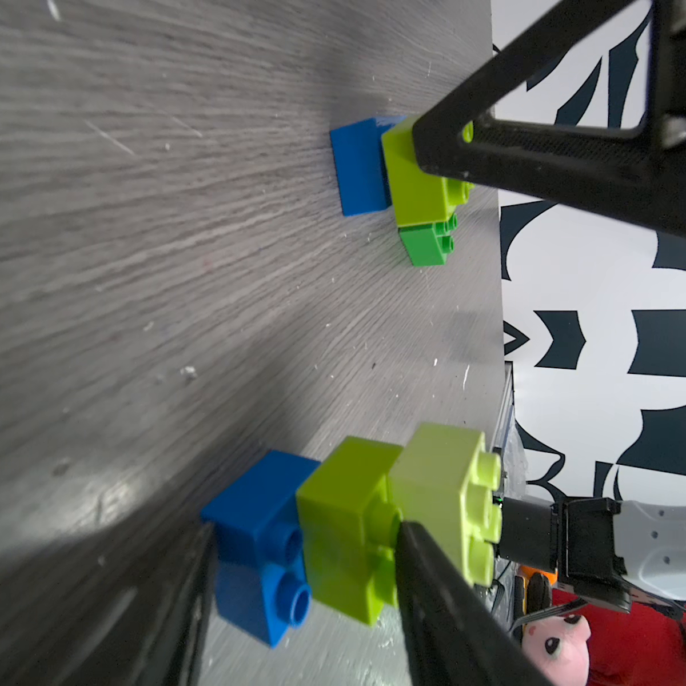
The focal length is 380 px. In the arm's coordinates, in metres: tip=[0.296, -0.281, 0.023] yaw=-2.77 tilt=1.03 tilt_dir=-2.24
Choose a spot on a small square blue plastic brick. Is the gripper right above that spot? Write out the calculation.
Small square blue plastic brick: pixel (264, 594)
Where the gripper would land: (294, 547)
Offset right in the picture ≈ -0.018 m
Offset up in the picture ≈ 0.001 m
Picture right, in the arm's axes = (cos(yaw), sin(yaw)) = (cos(-2.77), sin(-2.77)) = (-0.932, -0.363)
Picture up, in the arm's axes = (-sin(yaw), cos(yaw)) = (0.363, -0.932)
Move = offset right × picture right + offset up × picture up = -0.018 × (-0.932, -0.363) + 0.001 × (0.363, -0.932) = (0.017, 0.006) m
Target = tip + move = (0.296, -0.281) + (0.017, 0.006) = (0.313, -0.275) m
Distance to move = √(0.017² + 0.006²) = 0.018 m
Lined up (within 0.02 m)? 0.018 < 0.02, so yes
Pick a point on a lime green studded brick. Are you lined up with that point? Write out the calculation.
Lime green studded brick: pixel (351, 520)
Where the gripper would land: (294, 547)
Offset right in the picture ≈ -0.005 m (measured in the arm's xy plane; from this camera angle, the point appears right of the landing spot)
Offset up in the picture ≈ 0.014 m
Picture right, in the arm's axes = (cos(yaw), sin(yaw)) = (cos(-2.77), sin(-2.77)) = (-0.932, -0.363)
Picture up, in the arm's axes = (-sin(yaw), cos(yaw)) = (0.363, -0.932)
Move = offset right × picture right + offset up × picture up = -0.005 × (-0.932, -0.363) + 0.014 × (0.363, -0.932) = (0.010, -0.011) m
Target = tip + move = (0.296, -0.281) + (0.010, -0.011) = (0.306, -0.292) m
Distance to move = √(0.010² + (-0.011)²) = 0.015 m
Lined up (within 0.02 m)? 0.015 < 0.02, so yes
